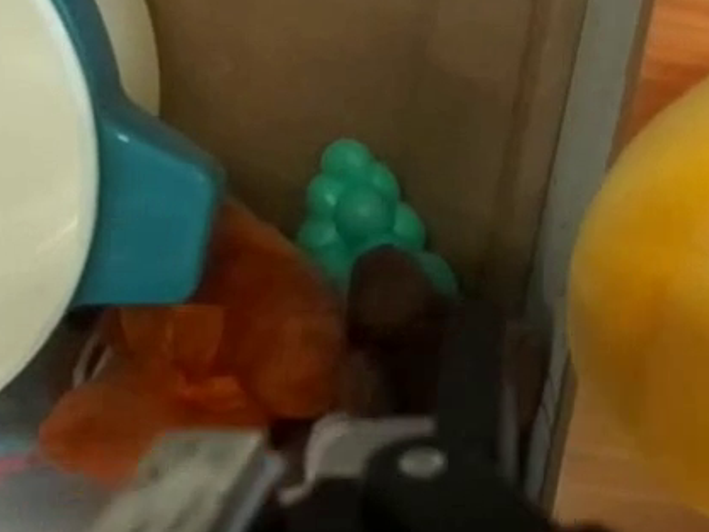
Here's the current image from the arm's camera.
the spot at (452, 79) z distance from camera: 27.9 centimetres
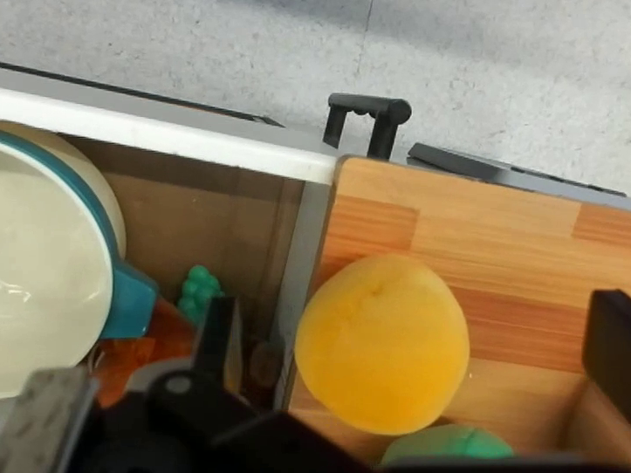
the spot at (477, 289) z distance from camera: 27.6 centimetres
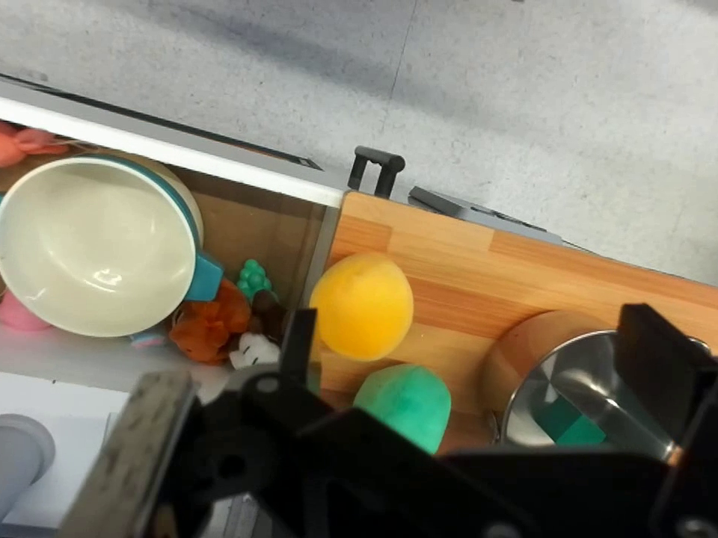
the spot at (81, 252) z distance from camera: 41.8 centimetres
